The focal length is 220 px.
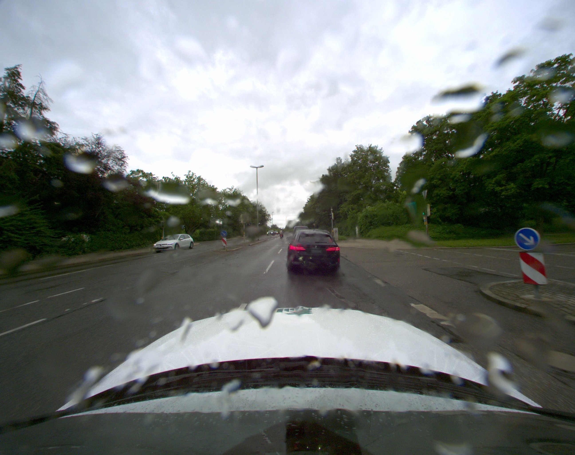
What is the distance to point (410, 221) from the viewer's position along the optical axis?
75.4ft

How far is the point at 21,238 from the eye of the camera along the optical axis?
11.3 metres

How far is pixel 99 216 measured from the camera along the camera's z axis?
15.7 metres

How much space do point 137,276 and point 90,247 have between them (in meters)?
11.9

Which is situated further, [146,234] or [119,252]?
[146,234]

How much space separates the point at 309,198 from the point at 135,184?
43553 mm

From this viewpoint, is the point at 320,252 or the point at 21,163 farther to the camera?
the point at 21,163

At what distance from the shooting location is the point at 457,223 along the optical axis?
67.3 feet

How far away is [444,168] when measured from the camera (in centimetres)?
2087

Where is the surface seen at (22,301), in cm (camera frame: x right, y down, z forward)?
(-617, 170, 493)

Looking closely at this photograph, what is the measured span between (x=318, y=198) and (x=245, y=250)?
107 ft

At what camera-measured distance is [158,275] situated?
7479 millimetres

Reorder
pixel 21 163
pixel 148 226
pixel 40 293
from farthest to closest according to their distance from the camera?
pixel 148 226 > pixel 21 163 > pixel 40 293

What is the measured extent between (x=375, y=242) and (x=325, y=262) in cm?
1423

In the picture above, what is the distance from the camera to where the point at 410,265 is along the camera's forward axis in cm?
845

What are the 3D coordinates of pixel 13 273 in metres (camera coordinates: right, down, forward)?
(-12.24, 2.04, 9.48)

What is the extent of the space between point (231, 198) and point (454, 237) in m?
46.7

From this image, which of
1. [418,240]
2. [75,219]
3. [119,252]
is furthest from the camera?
[418,240]

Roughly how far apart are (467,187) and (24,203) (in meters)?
34.4

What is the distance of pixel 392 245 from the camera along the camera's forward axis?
55.5ft

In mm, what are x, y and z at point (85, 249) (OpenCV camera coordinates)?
(-14075, 1593, 14703)

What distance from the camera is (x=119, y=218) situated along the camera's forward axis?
17.9 metres

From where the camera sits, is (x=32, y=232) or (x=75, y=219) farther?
(x=75, y=219)
